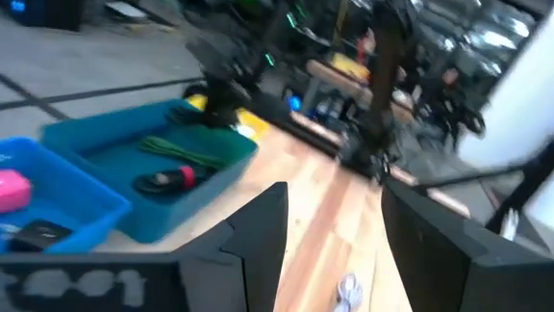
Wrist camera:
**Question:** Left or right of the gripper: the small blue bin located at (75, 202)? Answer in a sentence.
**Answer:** With respect to the fingers, the small blue bin located at (75, 202) is located on the left.

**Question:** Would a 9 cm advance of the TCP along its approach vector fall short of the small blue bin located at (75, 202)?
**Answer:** Yep

